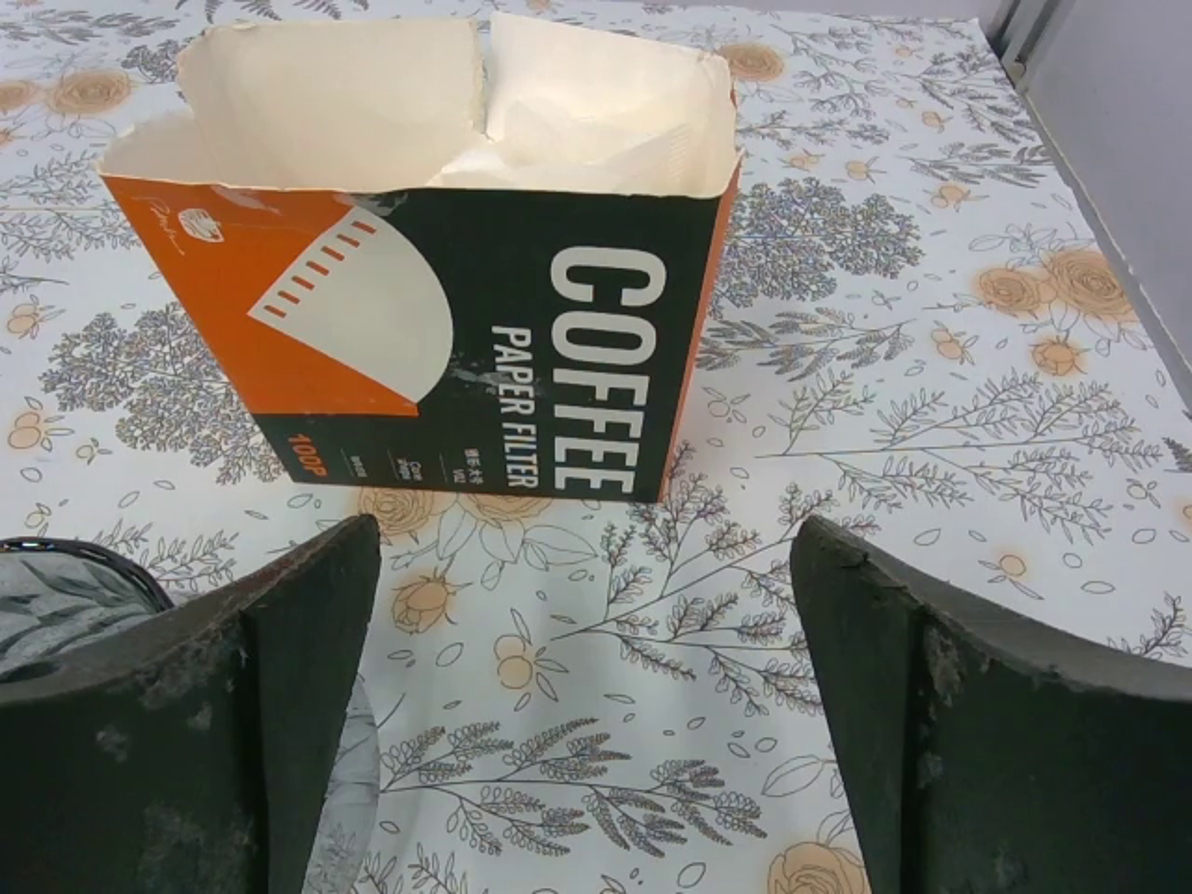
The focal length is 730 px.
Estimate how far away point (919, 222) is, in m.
0.349
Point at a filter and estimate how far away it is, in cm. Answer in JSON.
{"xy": [362, 298], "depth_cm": 18.2}
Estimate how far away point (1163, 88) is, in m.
0.371
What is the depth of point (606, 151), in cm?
19.4
